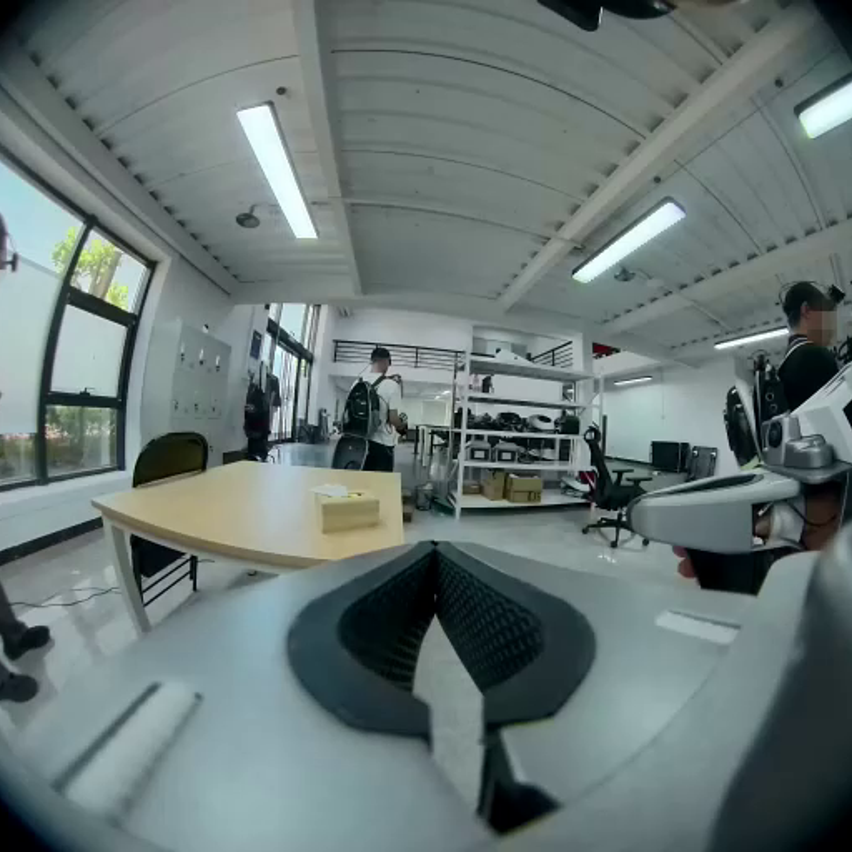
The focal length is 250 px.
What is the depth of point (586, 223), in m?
1.477
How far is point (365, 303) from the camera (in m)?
3.082
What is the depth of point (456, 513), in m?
2.701
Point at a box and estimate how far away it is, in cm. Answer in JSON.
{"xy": [355, 510], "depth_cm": 64.4}
